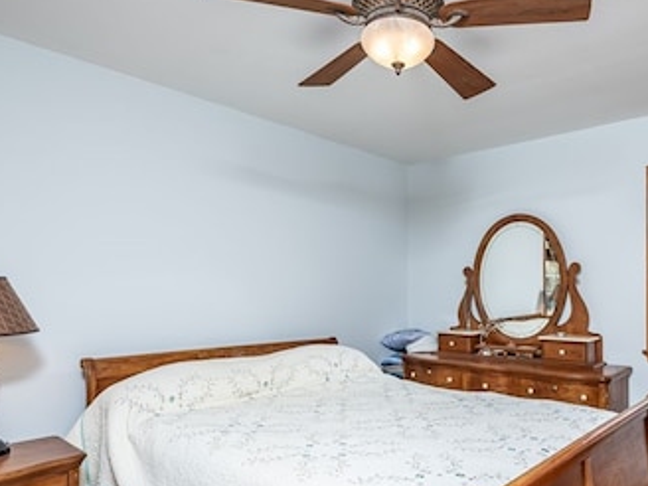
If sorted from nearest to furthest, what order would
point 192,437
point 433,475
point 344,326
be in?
point 433,475 < point 192,437 < point 344,326

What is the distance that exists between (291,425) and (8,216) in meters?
1.71

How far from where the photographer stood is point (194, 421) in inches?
95.4

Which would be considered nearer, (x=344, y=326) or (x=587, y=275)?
(x=587, y=275)

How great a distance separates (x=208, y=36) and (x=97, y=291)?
145 cm

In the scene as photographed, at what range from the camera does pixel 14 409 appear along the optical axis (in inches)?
110

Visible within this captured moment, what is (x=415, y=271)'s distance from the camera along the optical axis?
4.72 metres

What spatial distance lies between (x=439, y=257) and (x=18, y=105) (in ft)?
9.88

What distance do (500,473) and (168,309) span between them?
2296 millimetres

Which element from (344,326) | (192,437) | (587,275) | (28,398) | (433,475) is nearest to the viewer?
(433,475)

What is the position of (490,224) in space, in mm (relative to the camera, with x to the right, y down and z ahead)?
(1388, -151, 4116)

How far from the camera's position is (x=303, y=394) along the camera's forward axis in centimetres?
300

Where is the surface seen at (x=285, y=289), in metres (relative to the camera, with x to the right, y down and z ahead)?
(-0.24, 0.35, 3.86)

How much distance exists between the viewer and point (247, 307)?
3641 mm

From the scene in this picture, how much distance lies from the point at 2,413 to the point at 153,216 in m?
1.24

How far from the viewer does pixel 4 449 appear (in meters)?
2.46

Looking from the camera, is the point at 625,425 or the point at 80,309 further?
the point at 80,309

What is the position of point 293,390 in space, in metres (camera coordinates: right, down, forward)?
(-0.16, 0.88, 3.08)

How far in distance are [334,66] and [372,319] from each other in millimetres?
2654

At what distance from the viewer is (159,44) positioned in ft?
9.41

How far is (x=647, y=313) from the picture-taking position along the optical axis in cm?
312

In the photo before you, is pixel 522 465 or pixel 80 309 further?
pixel 80 309

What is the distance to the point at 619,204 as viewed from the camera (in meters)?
3.33
